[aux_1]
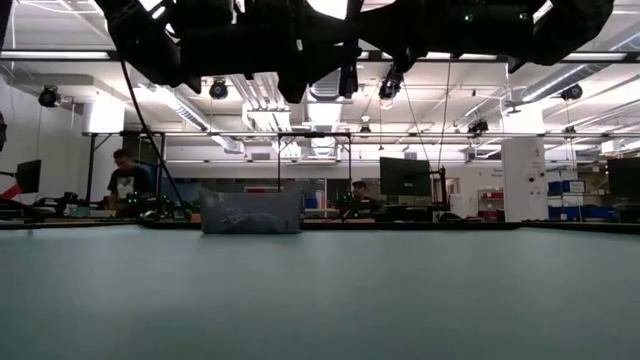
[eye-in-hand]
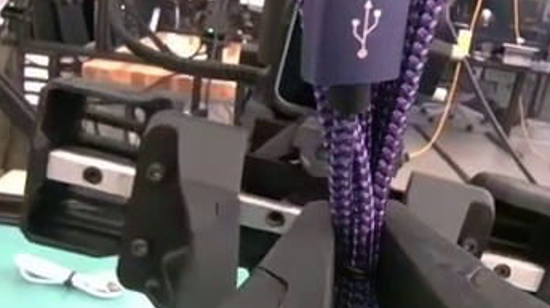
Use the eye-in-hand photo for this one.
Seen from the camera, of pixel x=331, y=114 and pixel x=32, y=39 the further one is pixel x=32, y=39.
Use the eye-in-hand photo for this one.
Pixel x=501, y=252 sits one hundred seventy-nine millimetres from the camera.
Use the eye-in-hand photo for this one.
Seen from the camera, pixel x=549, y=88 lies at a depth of four thousand seven hundred seven millimetres.
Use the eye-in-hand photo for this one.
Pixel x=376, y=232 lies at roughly ninety millimetres from the camera.
